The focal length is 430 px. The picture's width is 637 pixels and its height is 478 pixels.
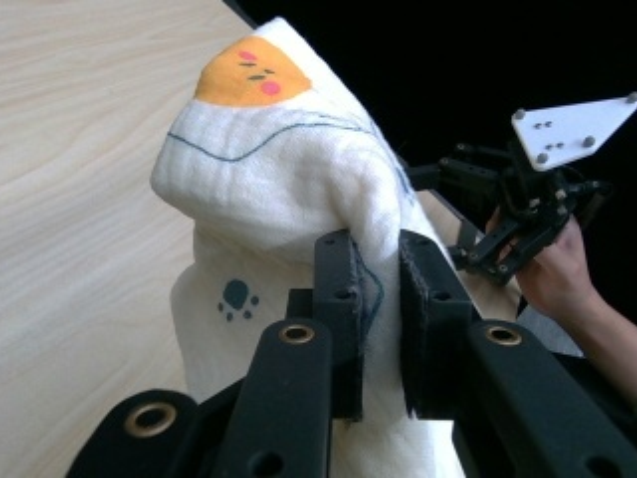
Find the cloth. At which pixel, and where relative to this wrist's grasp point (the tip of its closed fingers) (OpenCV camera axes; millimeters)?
[281,188], offset (-24, -21, 3)

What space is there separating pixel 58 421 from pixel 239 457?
0.648 ft

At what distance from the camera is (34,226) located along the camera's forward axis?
24.6cm

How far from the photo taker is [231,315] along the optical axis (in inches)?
6.14

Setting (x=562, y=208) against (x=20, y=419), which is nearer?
(x=20, y=419)

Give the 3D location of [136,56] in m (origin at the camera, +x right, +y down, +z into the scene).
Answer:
(-0.152, -0.152, 0.365)

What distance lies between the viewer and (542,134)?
297 millimetres

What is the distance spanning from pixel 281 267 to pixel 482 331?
0.074 metres

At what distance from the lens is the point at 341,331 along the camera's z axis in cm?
7.9

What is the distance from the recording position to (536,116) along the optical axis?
0.306 meters

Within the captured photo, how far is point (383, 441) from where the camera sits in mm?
93

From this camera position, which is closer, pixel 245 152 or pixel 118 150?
pixel 245 152

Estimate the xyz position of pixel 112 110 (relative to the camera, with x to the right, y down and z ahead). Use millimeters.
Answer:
(-150, -94, 320)

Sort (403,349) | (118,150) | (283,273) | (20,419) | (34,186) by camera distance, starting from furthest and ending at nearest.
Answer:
(118,150) → (34,186) → (20,419) → (283,273) → (403,349)

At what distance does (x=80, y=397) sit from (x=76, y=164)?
14.8cm

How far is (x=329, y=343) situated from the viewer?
7.0 centimetres

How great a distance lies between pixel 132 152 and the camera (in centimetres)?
30.8

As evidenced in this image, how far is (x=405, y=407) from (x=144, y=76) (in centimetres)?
35.3
